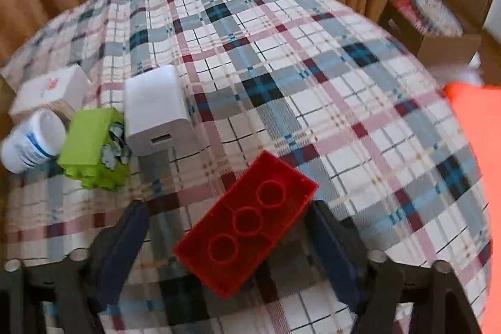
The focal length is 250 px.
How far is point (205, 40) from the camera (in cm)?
20.5
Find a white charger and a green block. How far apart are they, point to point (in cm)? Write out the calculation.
White charger: at (156, 110), depth ≈ 14.4 cm
Green block: at (96, 147), depth ≈ 12.4 cm
Difference in the image plane ≈ 3.6 cm
Depth difference = 14.4 - 12.4 = 2.0 cm
Distance = √(difference in the image plane² + depth difference²) = √(3.6² + 2.0²) = 4.1 cm
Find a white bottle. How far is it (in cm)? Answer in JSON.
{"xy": [32, 141], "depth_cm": 13.5}
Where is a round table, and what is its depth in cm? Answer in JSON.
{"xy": [306, 67], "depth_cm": 16.7}
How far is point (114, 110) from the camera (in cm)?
13.8
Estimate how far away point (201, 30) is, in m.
0.21
